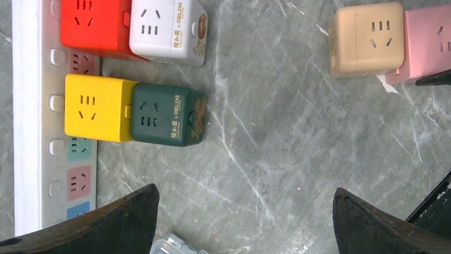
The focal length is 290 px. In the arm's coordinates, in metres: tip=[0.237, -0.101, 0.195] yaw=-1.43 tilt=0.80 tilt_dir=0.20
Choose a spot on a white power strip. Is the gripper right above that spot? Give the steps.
White power strip: at (28, 115)
Where the gripper would land: (263, 158)
Offset right in the picture ≈ -0.208 m
Offset up in the picture ≈ 0.044 m
Picture right, in the arm's axes = (cos(yaw), sin(yaw)) = (cos(-1.43), sin(-1.43)) = (0.140, -0.990)
Picture up, in the arm's axes = (-sin(yaw), cos(yaw)) = (0.990, 0.140)
Move = offset right × picture right + offset up × picture up = -0.208 × (0.140, -0.990) + 0.044 × (0.990, 0.140) = (0.014, 0.212) m
Target = tip + move = (0.237, -0.101) + (0.014, 0.212) = (0.251, 0.111) m
Distance to move = √(0.014² + 0.212²) = 0.212 m
Lined up (within 0.02 m)? 0.212 ≥ 0.02, so no
